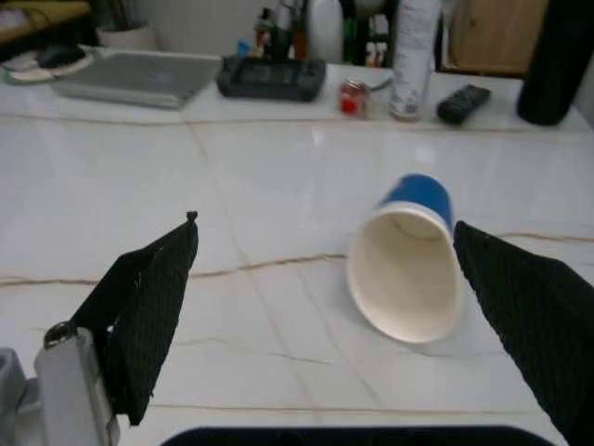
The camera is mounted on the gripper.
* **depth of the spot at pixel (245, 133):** 49.5 cm
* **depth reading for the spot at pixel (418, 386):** 22.9 cm
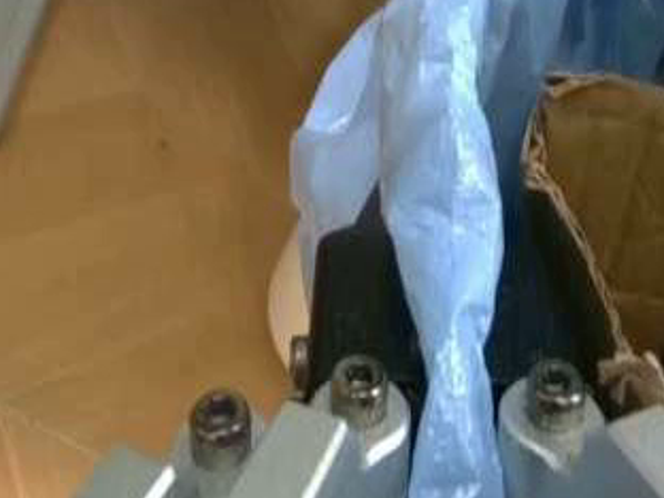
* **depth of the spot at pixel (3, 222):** 89.0 cm
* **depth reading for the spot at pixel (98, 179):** 96.5 cm
